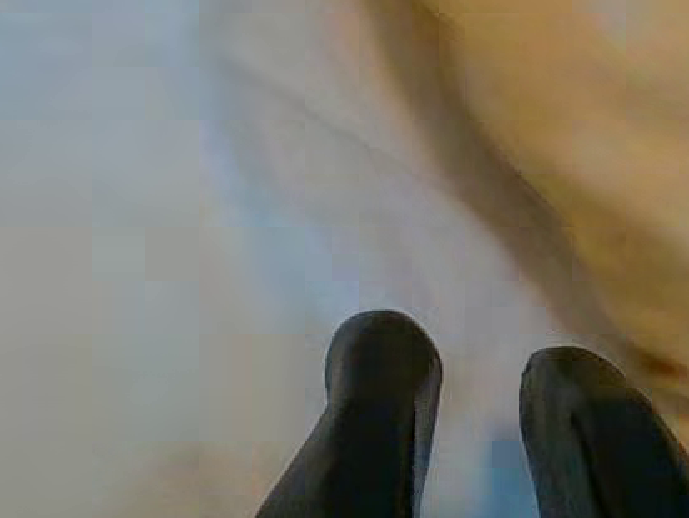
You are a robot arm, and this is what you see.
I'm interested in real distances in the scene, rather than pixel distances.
Question: what is distance between the spot at 261,111 and the spot at 623,74
Use a full sentence.
Answer: Between the spot at 261,111 and the spot at 623,74, the distance is 8.2 centimeters.

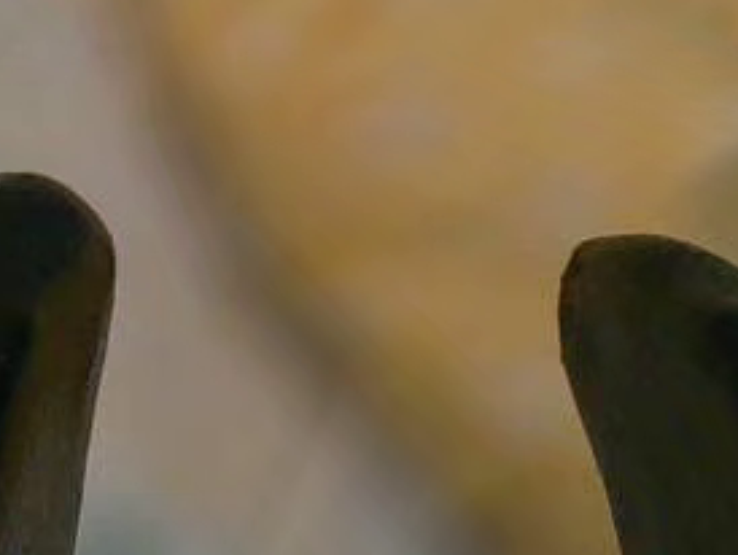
Question: what is distance between the spot at 144,529 and the spot at 725,427
Use a full sentence.
Answer: Between the spot at 144,529 and the spot at 725,427, the distance is 11.6 centimeters.

